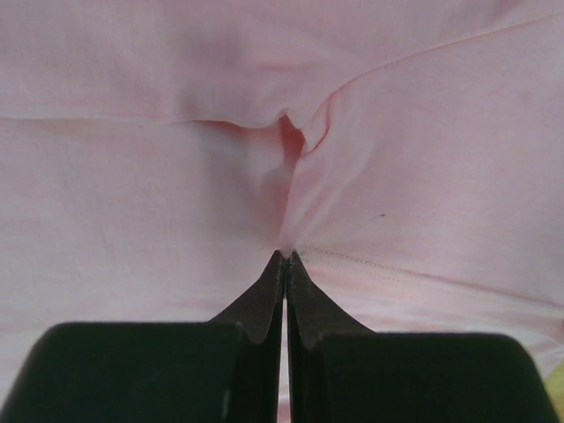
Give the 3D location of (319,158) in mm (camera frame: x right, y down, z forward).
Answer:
(13, -23, 139)

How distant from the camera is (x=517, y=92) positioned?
0.136 metres

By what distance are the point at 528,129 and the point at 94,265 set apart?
20.1 cm

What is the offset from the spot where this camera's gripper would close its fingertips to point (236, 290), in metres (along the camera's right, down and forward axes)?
(-0.025, 0.019, 0.027)

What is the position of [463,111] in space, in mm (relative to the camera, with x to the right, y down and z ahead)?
(71, -41, 137)

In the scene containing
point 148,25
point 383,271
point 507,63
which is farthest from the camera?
point 383,271

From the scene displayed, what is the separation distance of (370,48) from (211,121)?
0.062 metres

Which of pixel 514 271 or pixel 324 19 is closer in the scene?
pixel 324 19

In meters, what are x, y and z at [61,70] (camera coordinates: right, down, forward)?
(-0.072, -0.045, 0.107)

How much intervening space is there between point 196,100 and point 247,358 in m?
0.101

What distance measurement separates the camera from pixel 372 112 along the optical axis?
0.133m

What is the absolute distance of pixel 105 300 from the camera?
16.5 centimetres

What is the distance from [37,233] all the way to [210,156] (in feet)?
0.263

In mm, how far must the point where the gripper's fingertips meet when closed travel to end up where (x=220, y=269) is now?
37

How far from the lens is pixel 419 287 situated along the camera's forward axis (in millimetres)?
196

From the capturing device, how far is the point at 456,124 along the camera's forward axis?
5.53 inches

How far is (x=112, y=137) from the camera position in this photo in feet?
0.413

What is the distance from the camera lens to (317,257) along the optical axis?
170 millimetres

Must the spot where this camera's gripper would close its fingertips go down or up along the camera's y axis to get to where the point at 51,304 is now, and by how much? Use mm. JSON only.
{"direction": "down", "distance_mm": 23}

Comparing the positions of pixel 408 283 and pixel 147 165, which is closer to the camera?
pixel 147 165

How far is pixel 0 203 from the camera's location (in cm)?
13.2

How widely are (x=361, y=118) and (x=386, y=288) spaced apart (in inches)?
3.99

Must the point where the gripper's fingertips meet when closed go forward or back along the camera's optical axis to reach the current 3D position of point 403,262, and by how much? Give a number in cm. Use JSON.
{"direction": "forward", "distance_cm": 3.3}

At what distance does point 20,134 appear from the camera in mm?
121

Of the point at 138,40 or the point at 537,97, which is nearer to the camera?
the point at 138,40

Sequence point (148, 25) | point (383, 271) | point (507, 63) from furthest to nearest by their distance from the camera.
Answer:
point (383, 271), point (507, 63), point (148, 25)

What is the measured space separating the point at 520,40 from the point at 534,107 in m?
0.031
